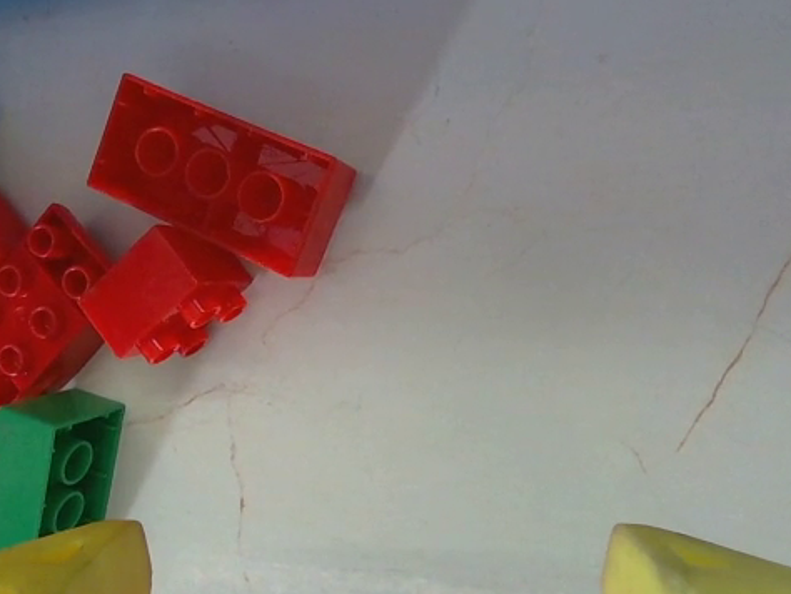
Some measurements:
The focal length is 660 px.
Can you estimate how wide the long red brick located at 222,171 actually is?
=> 3.0 cm
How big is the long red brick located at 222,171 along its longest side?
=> 6.6 cm
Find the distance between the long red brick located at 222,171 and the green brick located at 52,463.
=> 9.5 cm
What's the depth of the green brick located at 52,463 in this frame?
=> 18.3 cm
